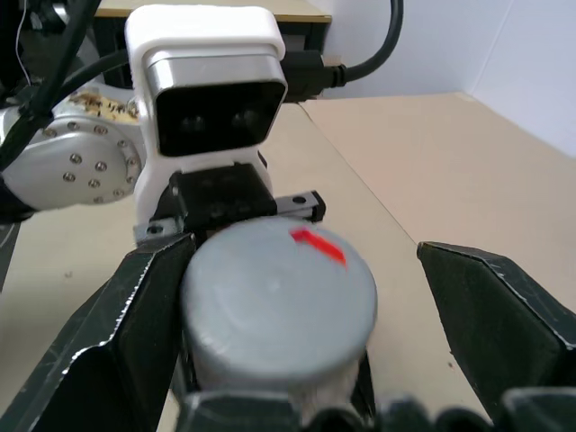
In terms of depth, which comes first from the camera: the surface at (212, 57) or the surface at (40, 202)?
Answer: the surface at (212, 57)
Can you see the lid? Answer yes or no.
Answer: yes
